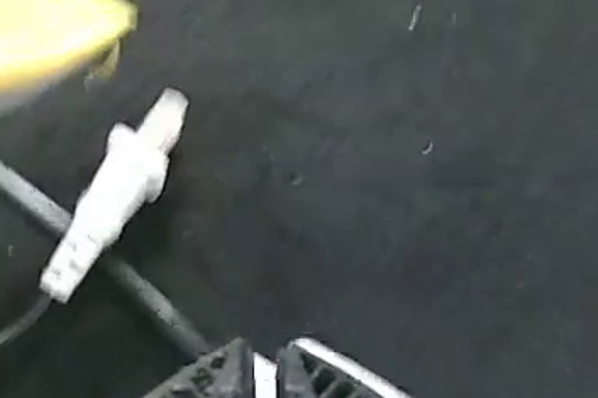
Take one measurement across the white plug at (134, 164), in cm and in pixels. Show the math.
Physical span ~ 6.0 cm
Edges: (71, 296), (171, 88)
Apparent span = sqrt((171 - 71)**2 + (296 - 88)**2) = 231 px
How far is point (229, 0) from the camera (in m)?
0.212
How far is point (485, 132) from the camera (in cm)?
21.0
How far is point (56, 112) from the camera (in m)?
0.195
